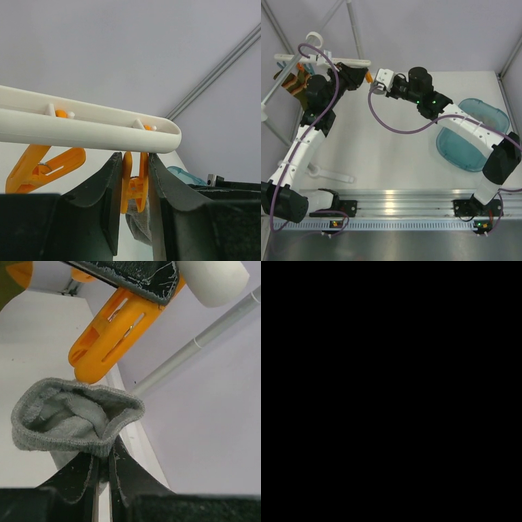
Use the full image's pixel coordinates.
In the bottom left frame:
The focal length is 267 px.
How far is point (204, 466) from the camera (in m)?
0.55
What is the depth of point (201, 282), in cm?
9.4
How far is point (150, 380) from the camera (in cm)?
54.5
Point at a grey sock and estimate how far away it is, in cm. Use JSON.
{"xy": [71, 418], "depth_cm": 12.3}
